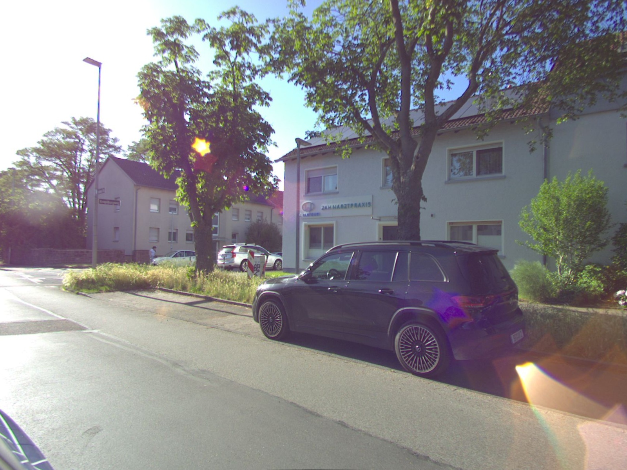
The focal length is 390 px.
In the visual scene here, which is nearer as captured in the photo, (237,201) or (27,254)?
(237,201)

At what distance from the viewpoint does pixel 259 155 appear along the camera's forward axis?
563 inches

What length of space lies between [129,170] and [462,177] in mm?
33248

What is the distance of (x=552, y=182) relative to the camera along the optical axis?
1345cm

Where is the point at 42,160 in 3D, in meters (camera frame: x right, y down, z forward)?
(-30.85, -8.23, 44.88)

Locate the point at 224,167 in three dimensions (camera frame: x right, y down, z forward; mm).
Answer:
(-2976, -2199, 13068)

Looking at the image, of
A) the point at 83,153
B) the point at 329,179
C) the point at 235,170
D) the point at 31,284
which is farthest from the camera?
the point at 83,153

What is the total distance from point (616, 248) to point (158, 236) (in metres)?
35.4

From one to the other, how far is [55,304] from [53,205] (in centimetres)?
3300

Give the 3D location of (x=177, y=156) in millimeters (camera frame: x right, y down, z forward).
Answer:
(-4312, -2424, 12449)

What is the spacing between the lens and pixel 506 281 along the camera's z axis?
16.0ft

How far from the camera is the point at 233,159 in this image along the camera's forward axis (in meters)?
11.4

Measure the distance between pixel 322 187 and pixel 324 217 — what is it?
155cm

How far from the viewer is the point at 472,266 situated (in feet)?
15.6

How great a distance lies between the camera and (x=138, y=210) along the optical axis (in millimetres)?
36201

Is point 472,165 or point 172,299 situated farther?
point 472,165

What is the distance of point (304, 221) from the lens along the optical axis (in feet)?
67.2

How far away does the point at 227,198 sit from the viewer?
14446 mm

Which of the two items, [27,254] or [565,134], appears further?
[27,254]

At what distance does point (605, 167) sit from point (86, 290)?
17.5 m

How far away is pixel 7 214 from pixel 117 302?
31.1 metres

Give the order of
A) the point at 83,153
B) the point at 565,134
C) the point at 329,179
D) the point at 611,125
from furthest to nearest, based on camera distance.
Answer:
the point at 83,153
the point at 329,179
the point at 565,134
the point at 611,125

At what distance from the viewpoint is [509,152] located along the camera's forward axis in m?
14.4
